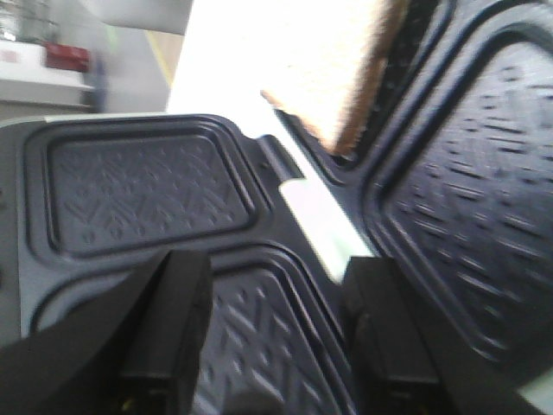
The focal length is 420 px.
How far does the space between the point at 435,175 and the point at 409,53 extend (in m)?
0.061

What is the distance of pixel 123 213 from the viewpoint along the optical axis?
24.5 centimetres

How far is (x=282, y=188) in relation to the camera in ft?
0.880

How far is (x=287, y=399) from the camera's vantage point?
0.592ft

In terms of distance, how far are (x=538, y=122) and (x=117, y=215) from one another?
209mm

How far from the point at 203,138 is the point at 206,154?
0.057 ft

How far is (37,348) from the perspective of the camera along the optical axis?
0.070 meters

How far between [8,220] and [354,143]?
0.189 m

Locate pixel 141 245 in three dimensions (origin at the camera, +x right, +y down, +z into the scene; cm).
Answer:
(-7.3, 3.0, 23.0)

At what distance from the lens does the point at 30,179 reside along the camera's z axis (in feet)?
0.805

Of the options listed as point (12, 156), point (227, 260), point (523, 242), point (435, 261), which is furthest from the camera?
point (12, 156)

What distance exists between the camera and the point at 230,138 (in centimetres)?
30.6

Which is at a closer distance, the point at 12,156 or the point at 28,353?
the point at 28,353

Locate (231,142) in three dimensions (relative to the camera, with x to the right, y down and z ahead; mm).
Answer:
(-33, -34, 304)

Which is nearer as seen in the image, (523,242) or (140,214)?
(523,242)

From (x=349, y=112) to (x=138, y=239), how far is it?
0.440 feet

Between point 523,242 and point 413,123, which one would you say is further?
point 413,123

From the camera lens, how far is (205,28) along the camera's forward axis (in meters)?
0.555

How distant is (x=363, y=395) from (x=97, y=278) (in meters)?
0.160

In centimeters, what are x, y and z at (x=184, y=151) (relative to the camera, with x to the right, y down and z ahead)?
(-6.4, -2.6, 29.2)

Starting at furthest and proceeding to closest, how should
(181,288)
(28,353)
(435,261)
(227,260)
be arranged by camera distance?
1. (227,260)
2. (435,261)
3. (181,288)
4. (28,353)

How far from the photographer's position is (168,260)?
112mm

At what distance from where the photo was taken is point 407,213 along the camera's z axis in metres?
0.215
